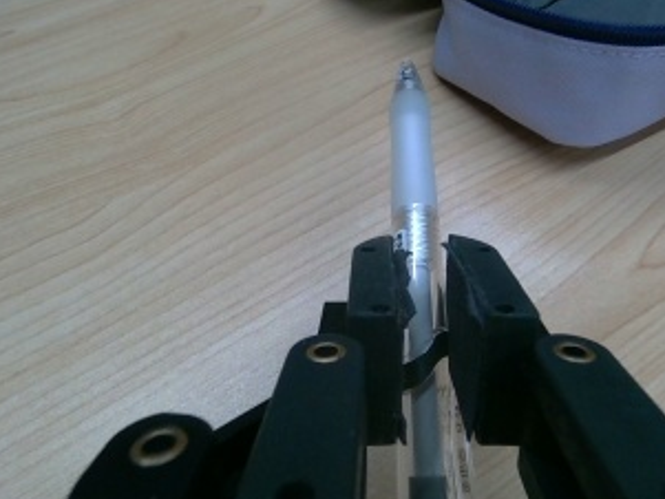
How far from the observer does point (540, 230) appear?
0.514 ft

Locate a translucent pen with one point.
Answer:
(409, 151)

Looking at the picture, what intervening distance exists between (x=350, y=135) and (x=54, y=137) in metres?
0.125

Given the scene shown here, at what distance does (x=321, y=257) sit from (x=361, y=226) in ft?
0.059

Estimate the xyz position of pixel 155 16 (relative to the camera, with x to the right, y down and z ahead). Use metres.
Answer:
(-0.093, -0.124, 0.261)

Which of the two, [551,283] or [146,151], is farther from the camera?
[146,151]

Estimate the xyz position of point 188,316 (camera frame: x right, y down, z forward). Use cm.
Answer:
(-4.5, 2.1, 15.4)

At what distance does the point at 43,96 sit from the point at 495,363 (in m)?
0.238

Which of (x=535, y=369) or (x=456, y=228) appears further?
(x=456, y=228)

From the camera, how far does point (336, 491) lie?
0.159 ft

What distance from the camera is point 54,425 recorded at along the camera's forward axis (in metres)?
0.140

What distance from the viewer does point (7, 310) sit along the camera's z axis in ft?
0.536

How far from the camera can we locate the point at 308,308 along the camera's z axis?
0.151 meters

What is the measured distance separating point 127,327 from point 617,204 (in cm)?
16.8

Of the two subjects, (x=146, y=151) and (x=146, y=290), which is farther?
(x=146, y=151)

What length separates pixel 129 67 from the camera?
0.235 meters

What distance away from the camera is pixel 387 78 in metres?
0.211

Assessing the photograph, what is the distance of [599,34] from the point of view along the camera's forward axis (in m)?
0.131
